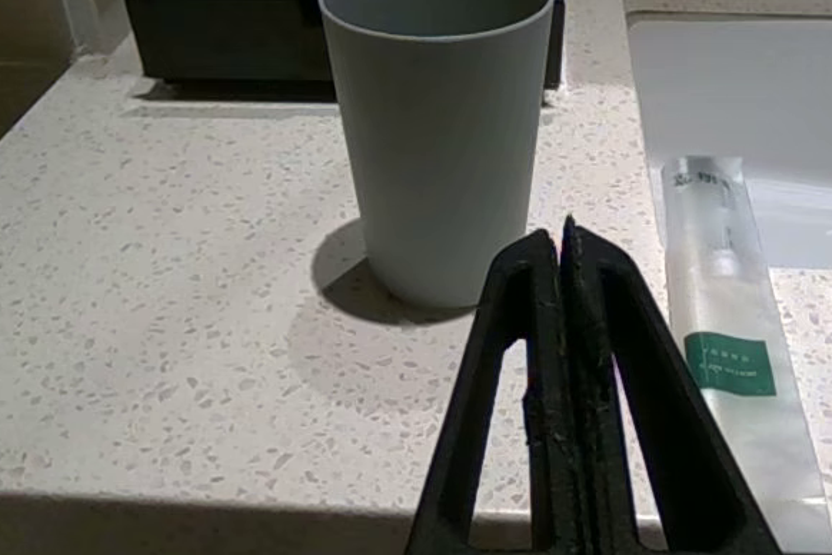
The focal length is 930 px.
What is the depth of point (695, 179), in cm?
40.2
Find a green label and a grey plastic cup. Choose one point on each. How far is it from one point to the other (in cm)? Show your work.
Green label: at (726, 359), depth ≈ 31.4 cm
Grey plastic cup: at (433, 16), depth ≈ 34.3 cm
Gap in the image plane ≈ 16.1 cm
Depth gap = 34.3 − 31.4 = 2.9 cm
Straight-line distance = √(gap in the image plane² + depth gap²) = √(16.1² + 2.9²) = 16.4 cm
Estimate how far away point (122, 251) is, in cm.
38.2
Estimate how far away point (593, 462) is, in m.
0.095
